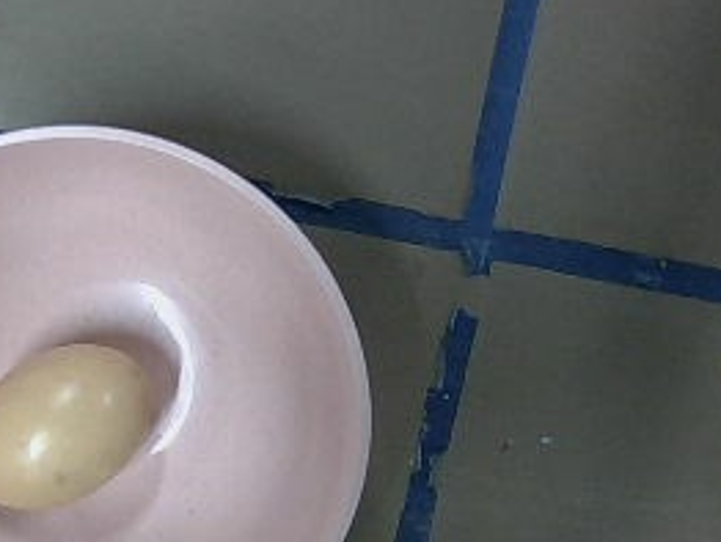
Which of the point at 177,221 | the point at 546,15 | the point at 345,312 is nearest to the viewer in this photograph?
the point at 345,312

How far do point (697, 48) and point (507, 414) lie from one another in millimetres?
119

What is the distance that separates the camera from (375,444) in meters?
0.393

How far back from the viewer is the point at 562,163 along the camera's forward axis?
388 millimetres

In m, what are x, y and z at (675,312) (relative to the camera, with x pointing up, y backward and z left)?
(-0.013, -0.394, -0.094)

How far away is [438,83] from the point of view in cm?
38.4

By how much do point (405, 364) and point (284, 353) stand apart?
0.149 feet

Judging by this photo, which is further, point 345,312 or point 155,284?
point 155,284

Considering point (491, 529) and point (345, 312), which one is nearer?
point (345, 312)

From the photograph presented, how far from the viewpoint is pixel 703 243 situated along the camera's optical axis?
393mm

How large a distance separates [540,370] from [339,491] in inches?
3.52

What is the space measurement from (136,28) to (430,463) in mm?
158

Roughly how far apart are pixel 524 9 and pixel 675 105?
5.3 centimetres

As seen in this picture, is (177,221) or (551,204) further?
(551,204)

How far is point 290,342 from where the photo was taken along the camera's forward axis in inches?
14.14

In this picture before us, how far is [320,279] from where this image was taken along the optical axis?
328 mm

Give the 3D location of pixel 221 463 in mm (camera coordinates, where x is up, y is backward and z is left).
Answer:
(-58, -380, 42)

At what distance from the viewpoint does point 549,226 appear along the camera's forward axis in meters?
0.390

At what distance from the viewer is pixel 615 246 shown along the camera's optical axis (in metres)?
0.391

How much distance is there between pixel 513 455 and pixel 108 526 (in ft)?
0.415

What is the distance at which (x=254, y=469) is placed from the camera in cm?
37.3

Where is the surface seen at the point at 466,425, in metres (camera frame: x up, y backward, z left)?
(-0.048, -0.394, -0.033)

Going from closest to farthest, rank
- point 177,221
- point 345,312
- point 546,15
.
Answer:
point 345,312, point 177,221, point 546,15
